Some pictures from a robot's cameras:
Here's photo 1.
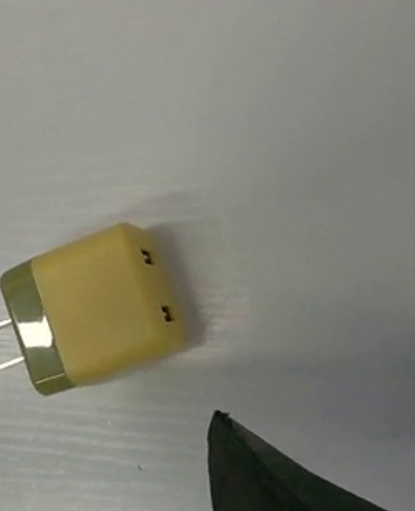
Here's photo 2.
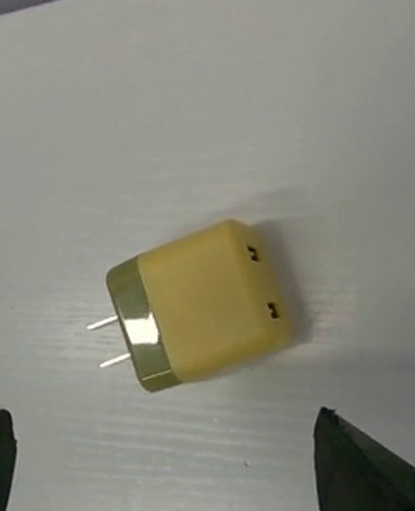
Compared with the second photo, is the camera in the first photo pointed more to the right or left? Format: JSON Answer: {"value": "right"}
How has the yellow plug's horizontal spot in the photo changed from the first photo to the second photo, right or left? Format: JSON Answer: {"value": "right"}
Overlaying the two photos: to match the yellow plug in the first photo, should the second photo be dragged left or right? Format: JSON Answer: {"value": "left"}
